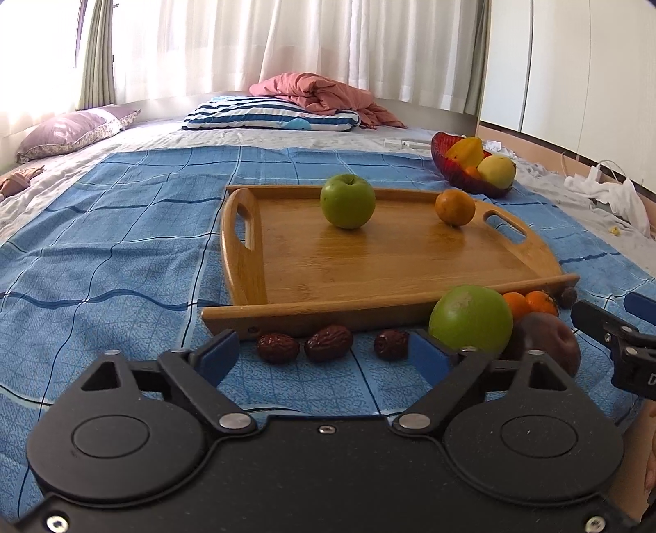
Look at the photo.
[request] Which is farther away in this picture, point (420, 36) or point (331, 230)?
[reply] point (420, 36)
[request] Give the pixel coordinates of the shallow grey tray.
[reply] No shallow grey tray in view, so I can't say.
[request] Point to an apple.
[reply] (347, 206)
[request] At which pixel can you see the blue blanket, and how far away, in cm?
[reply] (123, 246), 27.2 cm
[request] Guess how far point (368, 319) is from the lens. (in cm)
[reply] about 20.6 cm
